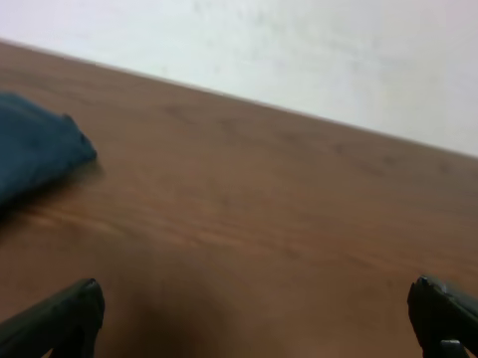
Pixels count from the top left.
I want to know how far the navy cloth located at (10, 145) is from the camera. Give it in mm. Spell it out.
two hundred forty-five millimetres
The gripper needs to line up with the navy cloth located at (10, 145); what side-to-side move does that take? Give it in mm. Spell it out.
one hundred eighty-eight millimetres to the left
